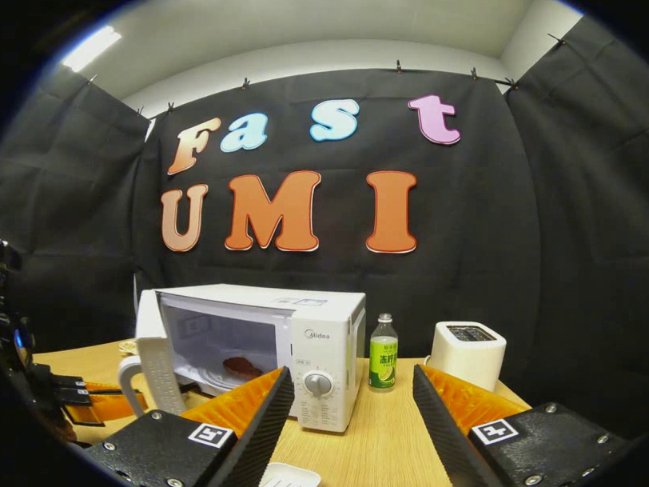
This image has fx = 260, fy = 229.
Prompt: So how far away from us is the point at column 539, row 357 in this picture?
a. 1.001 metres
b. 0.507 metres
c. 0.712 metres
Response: b. 0.507 metres

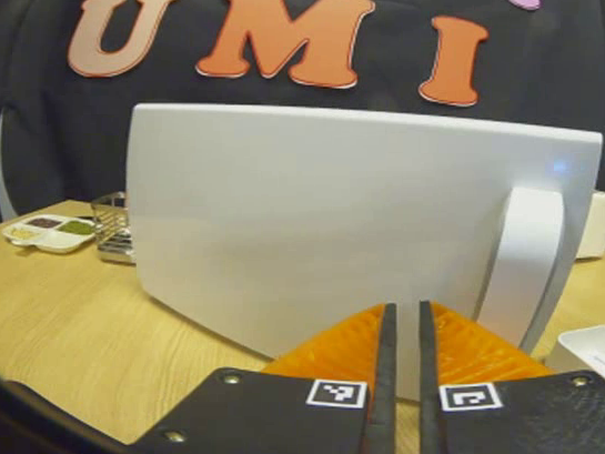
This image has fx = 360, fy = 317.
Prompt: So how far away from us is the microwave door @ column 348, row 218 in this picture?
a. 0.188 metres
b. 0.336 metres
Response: a. 0.188 metres

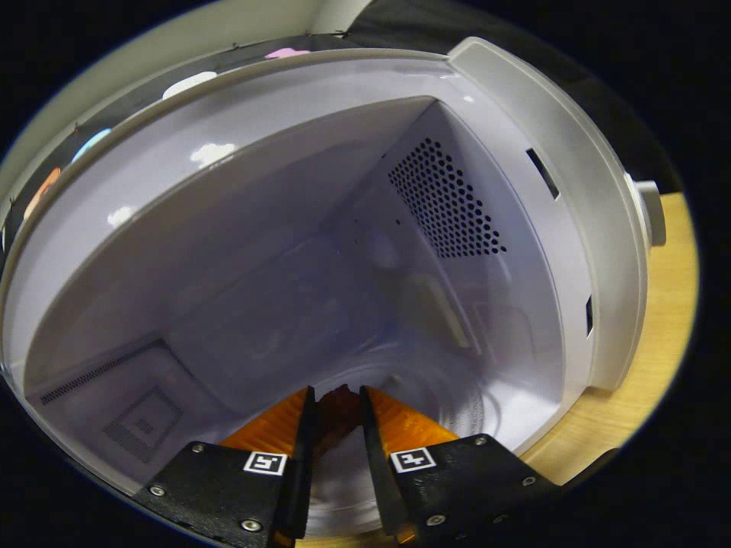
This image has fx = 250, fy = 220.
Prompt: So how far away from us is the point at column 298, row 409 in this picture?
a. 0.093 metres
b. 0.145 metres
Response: a. 0.093 metres

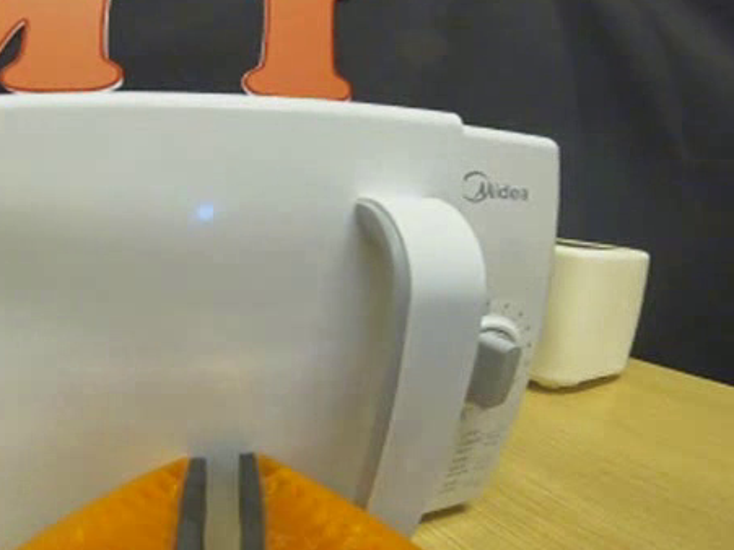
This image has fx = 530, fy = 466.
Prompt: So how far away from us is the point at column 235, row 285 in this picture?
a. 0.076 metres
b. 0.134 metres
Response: b. 0.134 metres

